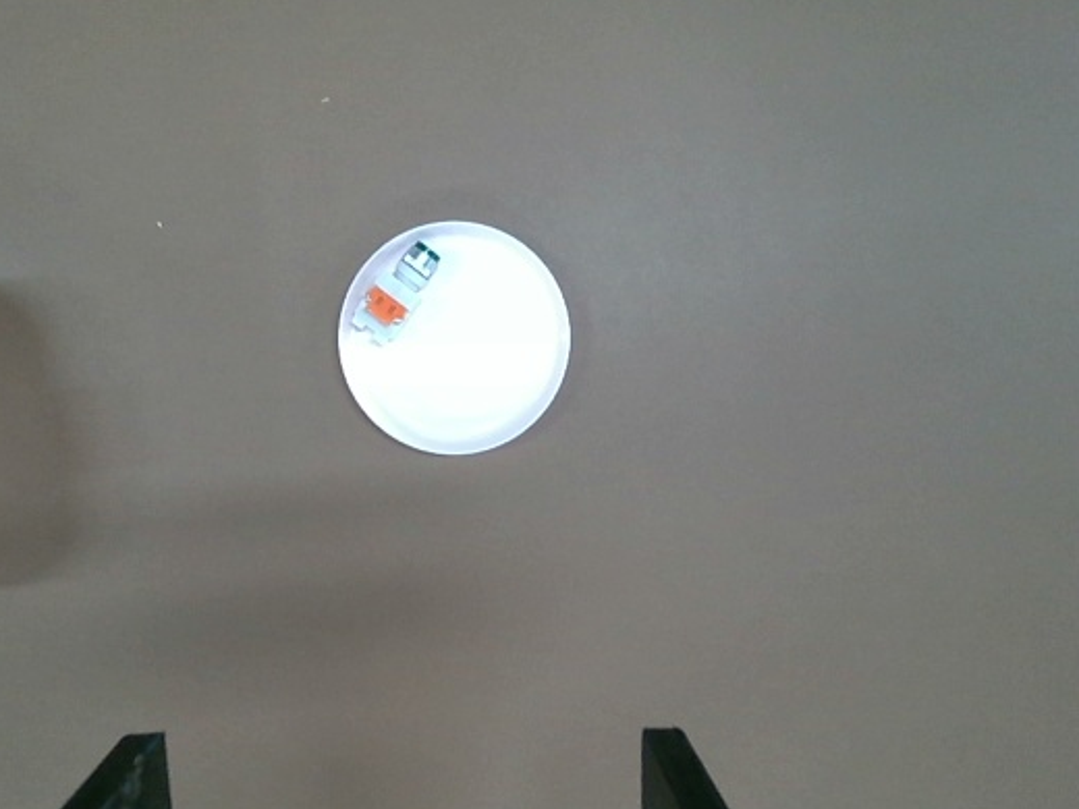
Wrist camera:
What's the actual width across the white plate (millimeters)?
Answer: ~185 mm
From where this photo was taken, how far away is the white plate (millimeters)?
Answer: ~657 mm
